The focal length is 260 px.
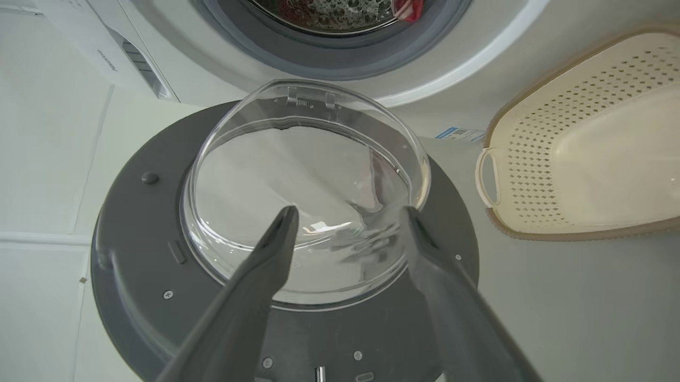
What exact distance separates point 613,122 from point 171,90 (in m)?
0.698

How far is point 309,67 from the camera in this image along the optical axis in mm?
404

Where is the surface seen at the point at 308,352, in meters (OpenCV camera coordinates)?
(-0.027, 0.123, 0.221)

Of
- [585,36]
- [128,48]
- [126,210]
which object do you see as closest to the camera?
[126,210]

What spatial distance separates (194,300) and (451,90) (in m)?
0.452

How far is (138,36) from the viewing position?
333mm

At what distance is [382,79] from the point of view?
16.16 inches

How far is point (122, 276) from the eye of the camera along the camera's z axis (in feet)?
0.750

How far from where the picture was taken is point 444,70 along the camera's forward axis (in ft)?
1.320

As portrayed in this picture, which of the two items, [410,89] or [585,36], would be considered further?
[410,89]

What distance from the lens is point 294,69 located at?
1.313 ft

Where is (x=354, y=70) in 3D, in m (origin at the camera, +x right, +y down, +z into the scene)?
(0.023, -0.212, 0.404)

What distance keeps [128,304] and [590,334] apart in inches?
25.65

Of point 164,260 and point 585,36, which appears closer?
point 164,260

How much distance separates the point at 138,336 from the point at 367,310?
0.198 m

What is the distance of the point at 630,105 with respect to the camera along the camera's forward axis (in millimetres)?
336

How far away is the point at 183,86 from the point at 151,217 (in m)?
0.285

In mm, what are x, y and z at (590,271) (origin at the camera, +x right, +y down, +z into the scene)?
(436, 112, 438)

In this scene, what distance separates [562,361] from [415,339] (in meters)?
0.431

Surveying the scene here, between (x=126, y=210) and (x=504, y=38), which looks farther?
(x=504, y=38)

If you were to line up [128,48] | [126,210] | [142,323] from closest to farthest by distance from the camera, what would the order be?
1. [142,323]
2. [126,210]
3. [128,48]

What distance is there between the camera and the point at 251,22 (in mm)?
333

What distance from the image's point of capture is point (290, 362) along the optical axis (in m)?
0.217
